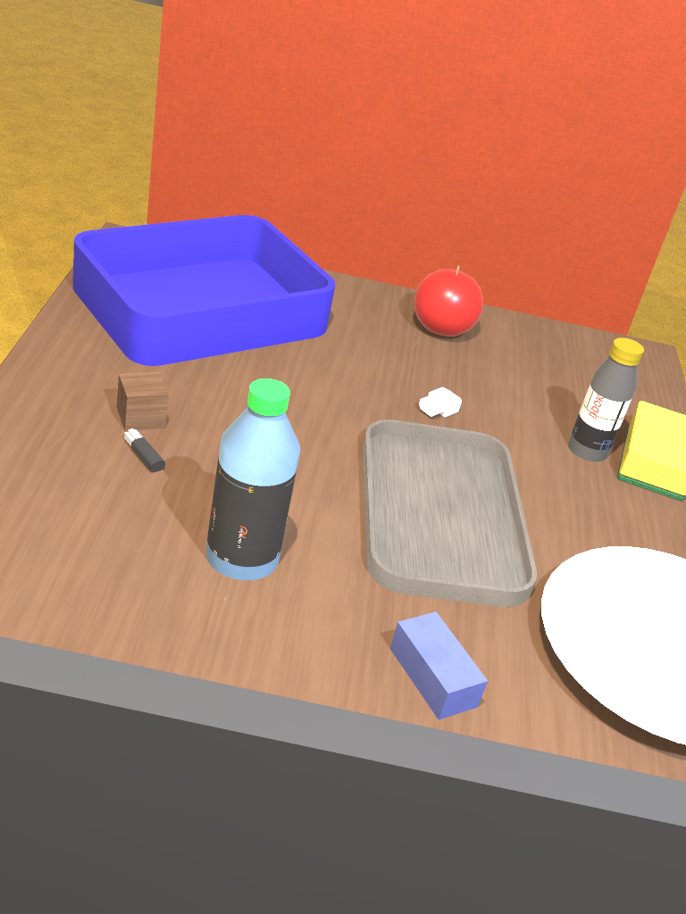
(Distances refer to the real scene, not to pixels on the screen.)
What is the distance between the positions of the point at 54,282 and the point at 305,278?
1926mm

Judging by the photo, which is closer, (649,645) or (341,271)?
(649,645)

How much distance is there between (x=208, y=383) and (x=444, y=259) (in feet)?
2.032

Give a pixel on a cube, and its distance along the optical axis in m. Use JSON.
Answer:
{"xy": [142, 401], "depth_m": 0.963}

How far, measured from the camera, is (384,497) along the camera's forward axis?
0.963 meters

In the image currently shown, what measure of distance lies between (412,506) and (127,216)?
263.3cm

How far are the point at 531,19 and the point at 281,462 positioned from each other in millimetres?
858

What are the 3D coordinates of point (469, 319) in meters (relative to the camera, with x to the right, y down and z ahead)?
(0.143, -0.155, 1.194)

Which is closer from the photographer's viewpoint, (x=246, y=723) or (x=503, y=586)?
(x=246, y=723)

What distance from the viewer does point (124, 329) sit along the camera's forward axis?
1.064 m

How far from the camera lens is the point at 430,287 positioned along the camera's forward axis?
1.189 m

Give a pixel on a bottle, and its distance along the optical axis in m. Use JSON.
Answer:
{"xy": [254, 486], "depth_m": 0.791}

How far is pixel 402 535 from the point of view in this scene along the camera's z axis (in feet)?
3.032

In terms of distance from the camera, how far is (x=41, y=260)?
3.032 m

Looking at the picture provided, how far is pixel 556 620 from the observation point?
0.852 metres

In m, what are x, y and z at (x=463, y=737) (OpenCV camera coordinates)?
(0.044, 0.104, 0.389)

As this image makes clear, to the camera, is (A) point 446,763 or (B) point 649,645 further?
(B) point 649,645

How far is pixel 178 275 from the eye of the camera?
122.4 cm

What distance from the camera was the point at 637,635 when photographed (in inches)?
34.44
